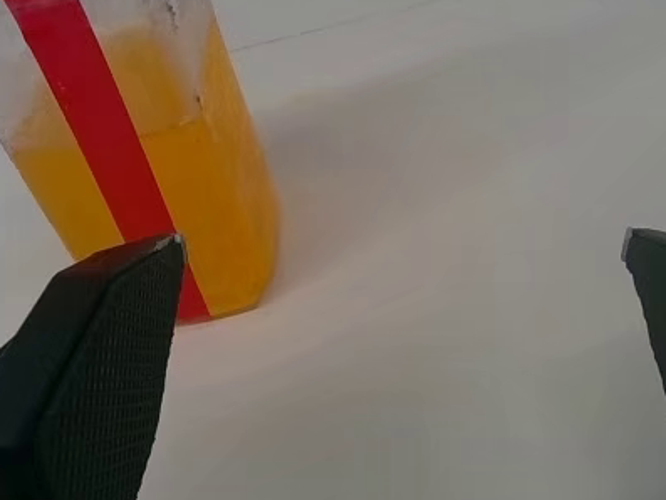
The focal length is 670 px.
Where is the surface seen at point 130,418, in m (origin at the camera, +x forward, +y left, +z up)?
(0.078, 0.023, -0.019)

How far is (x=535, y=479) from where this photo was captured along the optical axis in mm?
121

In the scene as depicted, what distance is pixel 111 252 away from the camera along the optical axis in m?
0.091

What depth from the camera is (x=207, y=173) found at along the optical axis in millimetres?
153

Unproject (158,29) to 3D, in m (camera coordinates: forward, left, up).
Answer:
(0.133, 0.036, 0.045)

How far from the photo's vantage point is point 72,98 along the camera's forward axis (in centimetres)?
13.8

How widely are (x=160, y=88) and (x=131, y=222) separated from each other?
36mm

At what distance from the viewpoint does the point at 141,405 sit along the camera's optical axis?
0.272 feet

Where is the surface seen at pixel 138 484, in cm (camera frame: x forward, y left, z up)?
(8.1, 2.3, -2.8)

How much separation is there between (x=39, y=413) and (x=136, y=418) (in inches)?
0.81

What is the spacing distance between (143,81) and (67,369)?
8.7cm

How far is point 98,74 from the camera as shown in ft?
0.443

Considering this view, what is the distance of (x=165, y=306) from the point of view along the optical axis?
0.309 feet

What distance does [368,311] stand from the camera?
170mm

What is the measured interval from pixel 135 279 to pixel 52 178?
0.081 m

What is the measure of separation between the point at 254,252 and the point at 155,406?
88 mm

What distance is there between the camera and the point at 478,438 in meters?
0.134
